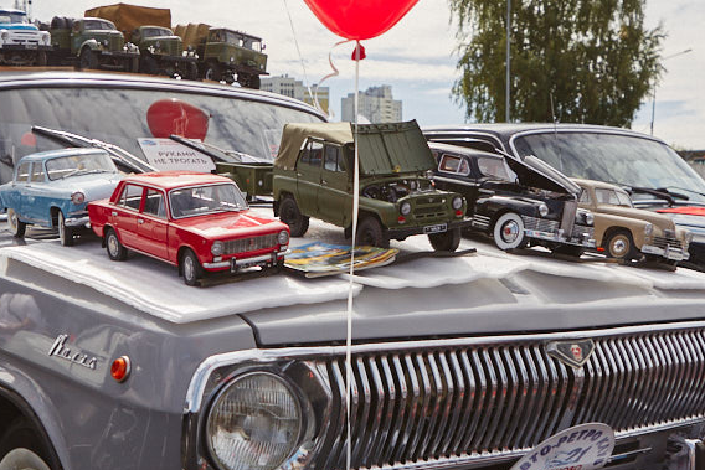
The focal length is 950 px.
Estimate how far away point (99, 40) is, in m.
4.256
